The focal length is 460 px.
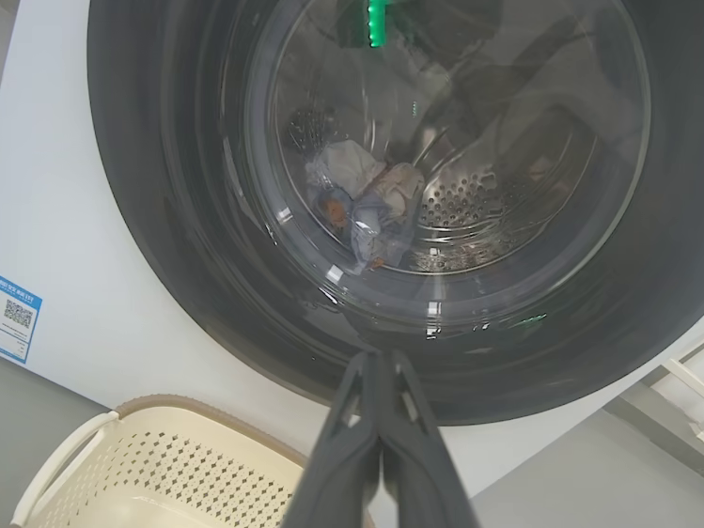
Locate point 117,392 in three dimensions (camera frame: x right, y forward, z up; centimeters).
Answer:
(-26.1, 52.8, -14.5)

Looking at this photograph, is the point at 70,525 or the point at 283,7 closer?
the point at 283,7

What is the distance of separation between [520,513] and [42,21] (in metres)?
0.941

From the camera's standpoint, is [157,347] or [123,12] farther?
[157,347]

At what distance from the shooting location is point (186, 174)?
1.161ft

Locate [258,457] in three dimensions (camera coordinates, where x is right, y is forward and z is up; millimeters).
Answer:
(-97, 478, -202)

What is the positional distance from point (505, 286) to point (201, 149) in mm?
275

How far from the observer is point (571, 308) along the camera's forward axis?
0.367 m

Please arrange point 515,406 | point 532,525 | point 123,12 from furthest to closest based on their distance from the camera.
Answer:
point 532,525 > point 515,406 > point 123,12

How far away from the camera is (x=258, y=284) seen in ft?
1.282

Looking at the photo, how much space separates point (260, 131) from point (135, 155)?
0.092 meters

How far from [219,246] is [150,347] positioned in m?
0.178

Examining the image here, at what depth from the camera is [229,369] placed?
482mm

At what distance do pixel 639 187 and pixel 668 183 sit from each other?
1.9 centimetres

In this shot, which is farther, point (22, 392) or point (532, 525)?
point (532, 525)

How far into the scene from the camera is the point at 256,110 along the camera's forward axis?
359mm

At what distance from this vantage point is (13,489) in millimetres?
450

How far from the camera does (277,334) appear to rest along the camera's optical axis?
0.402 m

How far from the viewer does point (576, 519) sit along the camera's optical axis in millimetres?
869

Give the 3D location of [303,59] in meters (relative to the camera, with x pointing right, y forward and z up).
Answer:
(-0.035, 0.346, 0.151)

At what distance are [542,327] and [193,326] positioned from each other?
1.081 feet

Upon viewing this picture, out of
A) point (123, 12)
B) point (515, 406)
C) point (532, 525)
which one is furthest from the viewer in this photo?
point (532, 525)

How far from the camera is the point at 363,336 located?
405 mm
